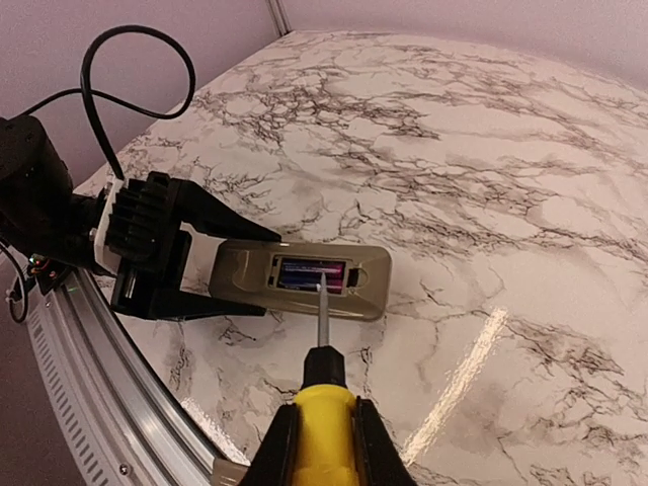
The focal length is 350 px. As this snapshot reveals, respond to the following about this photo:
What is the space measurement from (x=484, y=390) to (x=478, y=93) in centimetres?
39.4

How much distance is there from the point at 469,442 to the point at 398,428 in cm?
5.0

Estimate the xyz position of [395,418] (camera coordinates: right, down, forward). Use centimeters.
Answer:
(5.4, 12.1, 21.3)

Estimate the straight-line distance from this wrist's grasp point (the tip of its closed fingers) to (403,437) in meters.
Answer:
0.15

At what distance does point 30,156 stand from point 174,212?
0.340 feet

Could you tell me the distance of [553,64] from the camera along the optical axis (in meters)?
0.44

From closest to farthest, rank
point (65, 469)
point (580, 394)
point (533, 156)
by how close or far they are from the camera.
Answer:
point (580, 394) < point (65, 469) < point (533, 156)

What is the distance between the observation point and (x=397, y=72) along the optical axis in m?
0.51

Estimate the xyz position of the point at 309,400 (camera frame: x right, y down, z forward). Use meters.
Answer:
(-0.002, 0.043, 0.087)

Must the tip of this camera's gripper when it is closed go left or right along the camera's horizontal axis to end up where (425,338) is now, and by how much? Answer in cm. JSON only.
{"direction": "right", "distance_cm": 7.9}

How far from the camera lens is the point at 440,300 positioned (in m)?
0.26

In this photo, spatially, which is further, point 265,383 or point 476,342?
point 265,383

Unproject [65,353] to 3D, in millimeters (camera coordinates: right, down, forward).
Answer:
(-291, 131, 318)

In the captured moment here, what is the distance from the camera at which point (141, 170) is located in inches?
20.63

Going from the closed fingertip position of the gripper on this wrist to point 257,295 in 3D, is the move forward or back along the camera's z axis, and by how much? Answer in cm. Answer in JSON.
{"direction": "forward", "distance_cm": 13.8}

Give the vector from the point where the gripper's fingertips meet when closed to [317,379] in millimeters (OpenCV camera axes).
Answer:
(-2, -12, 1)

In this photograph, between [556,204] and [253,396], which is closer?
[253,396]

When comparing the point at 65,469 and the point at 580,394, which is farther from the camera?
the point at 65,469

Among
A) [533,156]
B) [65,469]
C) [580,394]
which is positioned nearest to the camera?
[580,394]

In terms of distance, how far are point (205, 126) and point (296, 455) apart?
0.57 meters

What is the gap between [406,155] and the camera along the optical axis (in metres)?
0.38

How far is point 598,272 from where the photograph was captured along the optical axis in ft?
0.75

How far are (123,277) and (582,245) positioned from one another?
0.37 meters

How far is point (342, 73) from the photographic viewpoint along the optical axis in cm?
55.0

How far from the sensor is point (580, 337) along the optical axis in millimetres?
204

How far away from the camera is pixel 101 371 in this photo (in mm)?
293

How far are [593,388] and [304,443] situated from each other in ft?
0.76
